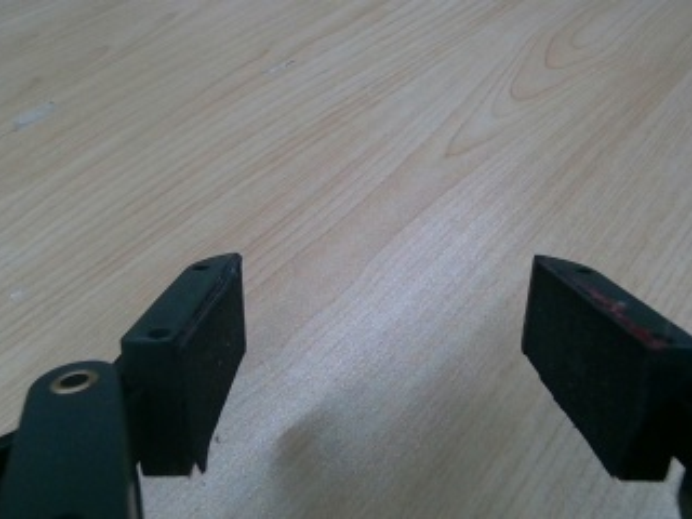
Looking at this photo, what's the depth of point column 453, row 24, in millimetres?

approximately 243 millimetres

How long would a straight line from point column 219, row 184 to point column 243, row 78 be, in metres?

approximately 0.075 metres

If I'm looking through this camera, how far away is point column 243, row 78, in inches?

approximately 9.0 inches

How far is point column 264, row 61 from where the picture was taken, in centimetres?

approximately 23.7 centimetres

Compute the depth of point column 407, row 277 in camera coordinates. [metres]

approximately 0.149 metres

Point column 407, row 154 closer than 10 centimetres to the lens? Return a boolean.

false

